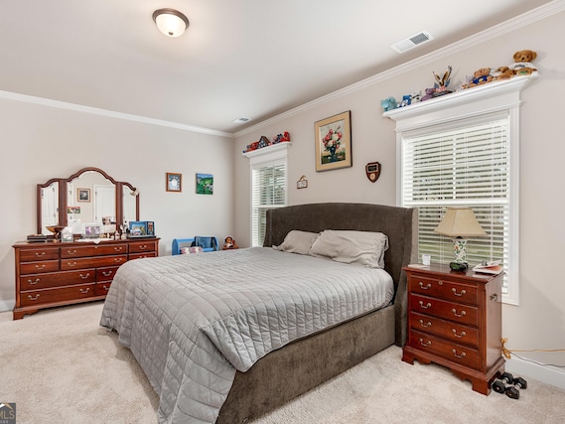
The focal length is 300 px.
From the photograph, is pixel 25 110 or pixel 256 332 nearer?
pixel 256 332

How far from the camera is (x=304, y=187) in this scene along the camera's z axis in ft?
13.5

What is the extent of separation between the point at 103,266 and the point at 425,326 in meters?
3.64

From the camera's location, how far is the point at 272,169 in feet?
15.3

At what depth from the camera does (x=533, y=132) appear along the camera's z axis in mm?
2266

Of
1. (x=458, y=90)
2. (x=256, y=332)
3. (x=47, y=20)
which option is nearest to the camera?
(x=256, y=332)

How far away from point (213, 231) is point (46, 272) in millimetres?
2444

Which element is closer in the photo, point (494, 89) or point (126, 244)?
point (494, 89)

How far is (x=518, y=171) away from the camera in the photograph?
2.32 metres

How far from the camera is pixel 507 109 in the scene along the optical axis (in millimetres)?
2364

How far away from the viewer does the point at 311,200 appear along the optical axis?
13.2 ft

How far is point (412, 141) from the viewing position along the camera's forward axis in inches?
117

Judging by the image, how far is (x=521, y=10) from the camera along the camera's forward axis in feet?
7.26

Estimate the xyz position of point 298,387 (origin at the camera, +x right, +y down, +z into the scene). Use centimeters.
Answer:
(9, 109, 185)

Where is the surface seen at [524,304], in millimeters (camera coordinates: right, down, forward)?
(1804, 690, 2307)

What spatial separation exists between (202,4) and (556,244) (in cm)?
297

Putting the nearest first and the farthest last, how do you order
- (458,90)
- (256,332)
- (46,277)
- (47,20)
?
1. (256,332)
2. (47,20)
3. (458,90)
4. (46,277)

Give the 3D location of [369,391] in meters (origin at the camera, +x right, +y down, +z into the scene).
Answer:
(0.57, 1.18, 1.99)

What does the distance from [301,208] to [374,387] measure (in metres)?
2.26

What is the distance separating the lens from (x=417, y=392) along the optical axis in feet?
6.55

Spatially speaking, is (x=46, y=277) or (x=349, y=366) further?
(x=46, y=277)

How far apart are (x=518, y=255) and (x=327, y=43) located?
7.39ft

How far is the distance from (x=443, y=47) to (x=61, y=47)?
10.8ft
